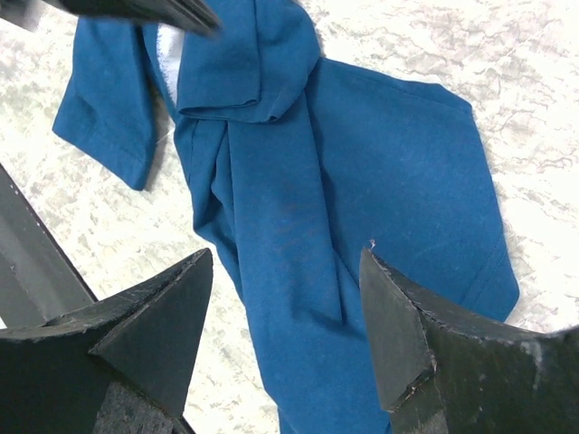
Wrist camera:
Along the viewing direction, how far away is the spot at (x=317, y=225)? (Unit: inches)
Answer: 10 inches
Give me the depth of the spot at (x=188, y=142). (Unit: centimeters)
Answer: 28 centimeters
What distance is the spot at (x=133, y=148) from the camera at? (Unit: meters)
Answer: 0.32 meters
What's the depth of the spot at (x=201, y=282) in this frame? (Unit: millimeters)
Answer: 133 millimeters
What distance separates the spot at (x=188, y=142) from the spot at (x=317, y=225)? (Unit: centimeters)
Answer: 13 centimeters
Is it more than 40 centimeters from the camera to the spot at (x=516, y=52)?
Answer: No
